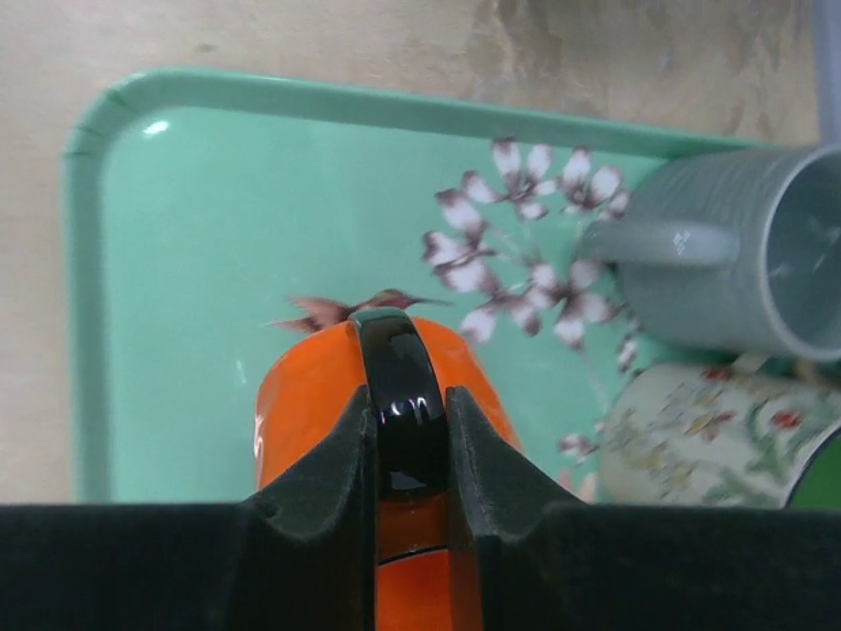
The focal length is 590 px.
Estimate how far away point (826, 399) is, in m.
0.246
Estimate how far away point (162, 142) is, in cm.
23.1
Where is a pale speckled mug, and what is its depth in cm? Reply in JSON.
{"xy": [756, 245], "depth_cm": 23.0}
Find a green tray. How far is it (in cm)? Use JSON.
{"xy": [264, 186], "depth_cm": 24.6}
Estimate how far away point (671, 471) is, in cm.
27.4
